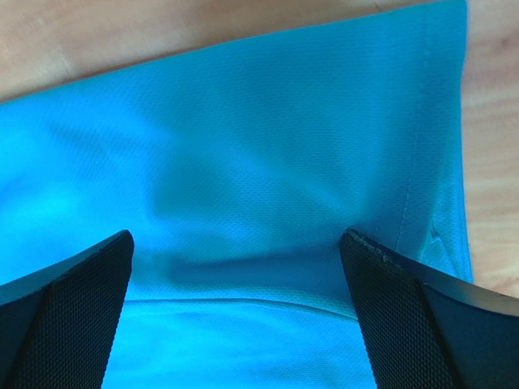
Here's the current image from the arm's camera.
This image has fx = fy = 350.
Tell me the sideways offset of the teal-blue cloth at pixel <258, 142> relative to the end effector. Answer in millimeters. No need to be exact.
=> right by 7
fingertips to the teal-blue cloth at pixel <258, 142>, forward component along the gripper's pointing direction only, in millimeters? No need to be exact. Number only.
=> 16
